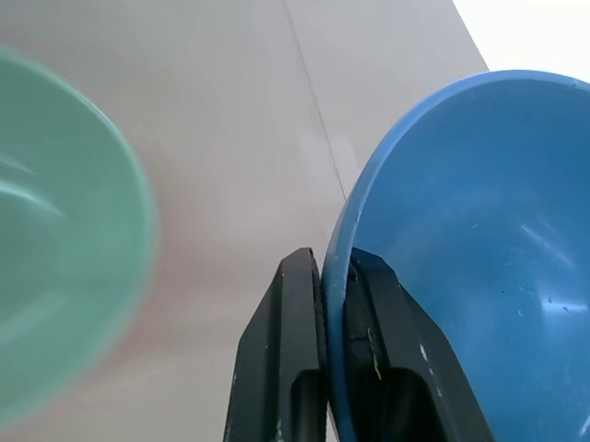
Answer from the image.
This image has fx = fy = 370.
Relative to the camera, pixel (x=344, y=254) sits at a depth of 7cm.
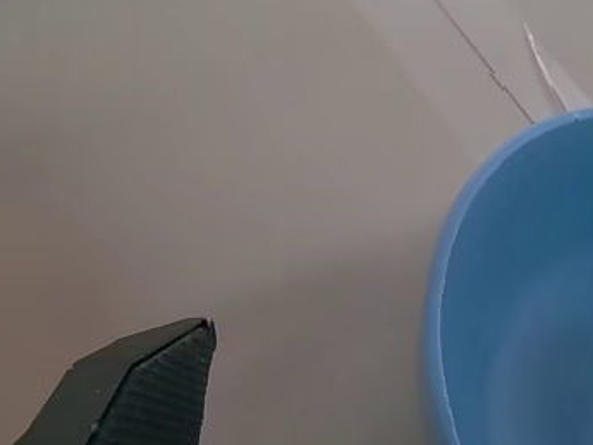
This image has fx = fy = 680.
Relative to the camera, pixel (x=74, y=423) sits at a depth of 7cm.
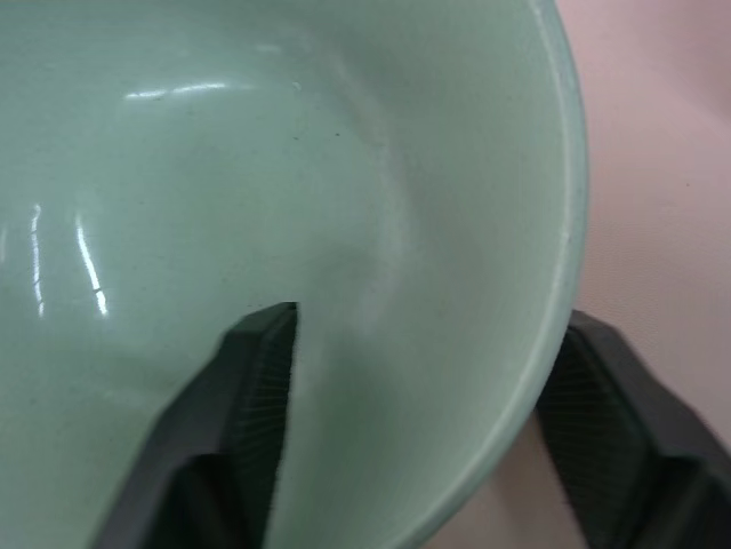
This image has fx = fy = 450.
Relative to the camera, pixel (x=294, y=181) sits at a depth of 11cm.
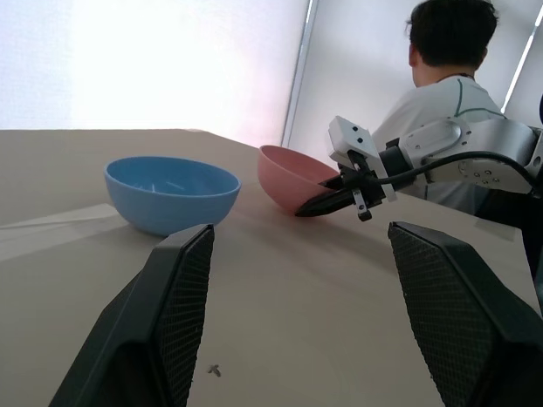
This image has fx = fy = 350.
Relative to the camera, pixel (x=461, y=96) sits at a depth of 84cm.
